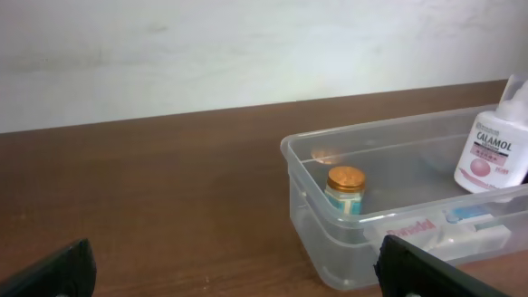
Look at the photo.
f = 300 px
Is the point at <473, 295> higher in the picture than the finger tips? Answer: no
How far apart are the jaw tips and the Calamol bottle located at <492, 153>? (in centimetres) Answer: ~37.3 centimetres
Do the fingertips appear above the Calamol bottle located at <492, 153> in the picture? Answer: no
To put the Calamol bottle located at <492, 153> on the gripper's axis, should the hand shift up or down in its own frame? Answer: down
